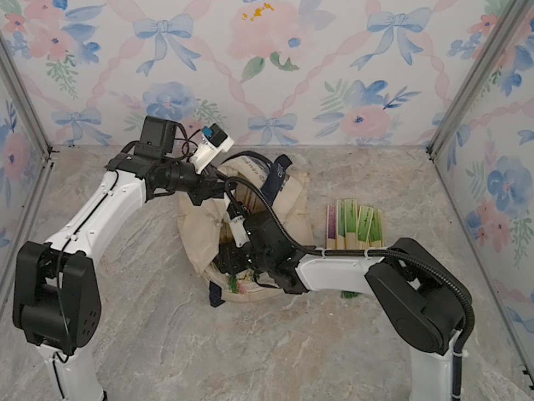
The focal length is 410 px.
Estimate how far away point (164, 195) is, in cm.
79.0
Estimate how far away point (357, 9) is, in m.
0.94
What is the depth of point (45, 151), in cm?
125.3
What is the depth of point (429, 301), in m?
0.53
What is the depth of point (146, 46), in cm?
102.6
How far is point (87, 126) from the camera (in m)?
1.21
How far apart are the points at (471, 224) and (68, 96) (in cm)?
115.8
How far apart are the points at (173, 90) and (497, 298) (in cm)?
97.1
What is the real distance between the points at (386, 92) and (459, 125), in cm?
23.8
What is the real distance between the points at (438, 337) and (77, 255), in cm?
45.7
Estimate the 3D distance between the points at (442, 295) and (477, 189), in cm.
69.6
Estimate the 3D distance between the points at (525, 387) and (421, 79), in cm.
74.9
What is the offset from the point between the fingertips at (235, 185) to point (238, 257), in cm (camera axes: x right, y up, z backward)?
0.7, -15.3, -2.7
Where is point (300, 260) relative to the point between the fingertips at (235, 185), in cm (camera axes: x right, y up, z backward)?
10.9, -13.5, 11.6
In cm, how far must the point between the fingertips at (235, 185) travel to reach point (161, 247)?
30.0
